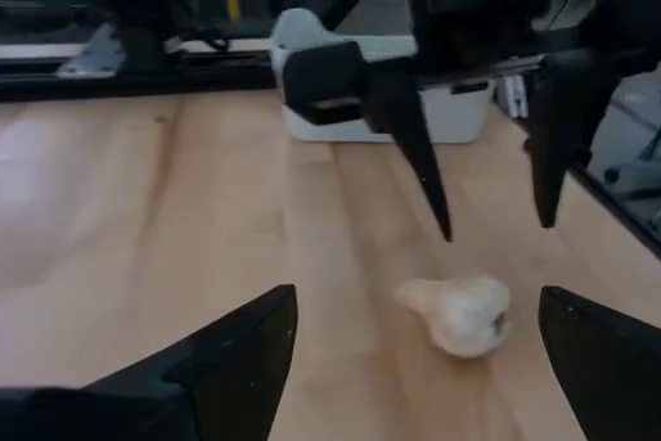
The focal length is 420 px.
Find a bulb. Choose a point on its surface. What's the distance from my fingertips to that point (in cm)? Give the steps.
Where the fingertips would meet: at (426, 308), depth ≈ 11.0 cm
Bulb: at (462, 313), depth ≈ 20.3 cm
Forward = object depth - fingertip depth = 20.3 - 11.0 = 9.3 cm
Right of the fingertips ≈ 2.6 cm
Down from the fingertips ≈ 1.9 cm
Distance = sqrt(forward^2 + right^2 + down^2) = sqrt(9.3^2 + 2.6^2 + 1.9^2) = 9.8 cm
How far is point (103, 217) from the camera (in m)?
0.29
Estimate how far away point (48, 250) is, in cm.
26.2
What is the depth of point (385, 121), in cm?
19.6
